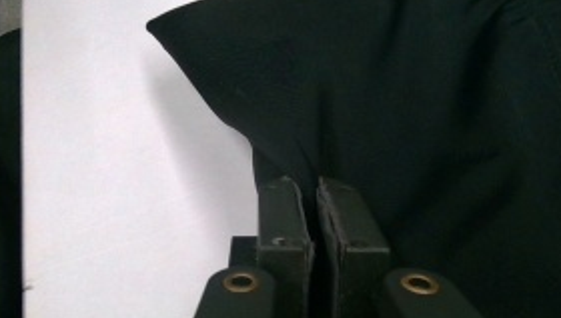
Operator: camera to the spot at (315, 29) distance pls
Tell me briefly.
Robot: Looks like 15.5 centimetres.
Operator: Does the camera see the spot at (103, 1) from a shorter distance than the spot at (259, 33)?
Robot: No.
Operator: Give me the depth of the spot at (317, 163). Tell me briefly.
Robot: I'd estimate 11.1 centimetres.
Operator: Can you tell if the spot at (7, 165) is closer to the camera than the spot at (343, 159)?
Robot: No.
Operator: The spot at (157, 89) is how far from the camera? Tell me briefly.
Robot: It's 17.5 centimetres away.
Operator: Please compute the straight-line distance between the spot at (157, 89) and the spot at (343, 159). Tell me briefly.
Robot: The distance is about 9.0 centimetres.
